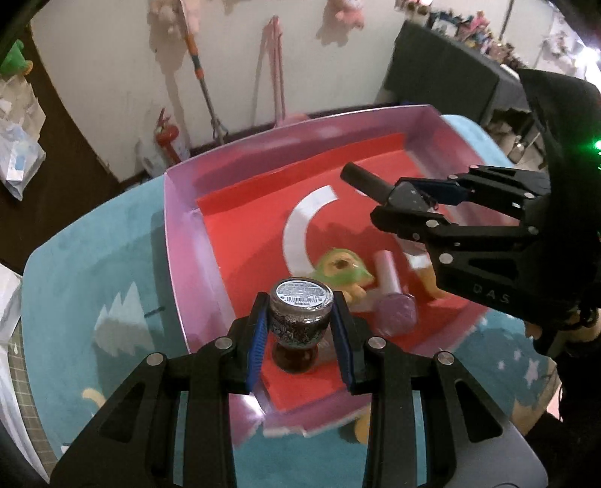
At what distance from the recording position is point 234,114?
110.1 cm

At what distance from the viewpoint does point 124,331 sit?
0.581 feet

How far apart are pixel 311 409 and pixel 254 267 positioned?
13.5 centimetres

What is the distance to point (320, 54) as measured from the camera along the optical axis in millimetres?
932

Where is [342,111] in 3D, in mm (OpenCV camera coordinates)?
(297, -859, 1364)

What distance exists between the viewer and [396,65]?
1.04 m

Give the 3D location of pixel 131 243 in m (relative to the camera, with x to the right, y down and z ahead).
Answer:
(-0.194, 0.004, 0.219)

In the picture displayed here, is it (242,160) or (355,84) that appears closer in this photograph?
(242,160)

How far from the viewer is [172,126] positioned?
942 mm

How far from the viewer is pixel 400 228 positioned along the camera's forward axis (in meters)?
0.14

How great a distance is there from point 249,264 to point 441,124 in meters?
0.28

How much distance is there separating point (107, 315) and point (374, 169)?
1.150 ft

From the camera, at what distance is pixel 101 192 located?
884 millimetres

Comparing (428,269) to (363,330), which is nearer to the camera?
(363,330)

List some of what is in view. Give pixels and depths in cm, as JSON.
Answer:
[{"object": "purple nail polish bottle", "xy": [394, 300], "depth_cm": 17.5}, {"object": "pink box", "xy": [188, 270], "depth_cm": 16.3}, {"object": "small glitter bottle", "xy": [300, 323], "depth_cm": 9.9}, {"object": "teal rug", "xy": [106, 285], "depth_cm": 19.7}]

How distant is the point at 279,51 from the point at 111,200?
1.02 metres

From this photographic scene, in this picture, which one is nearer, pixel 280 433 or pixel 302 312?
pixel 302 312

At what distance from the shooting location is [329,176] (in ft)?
0.82
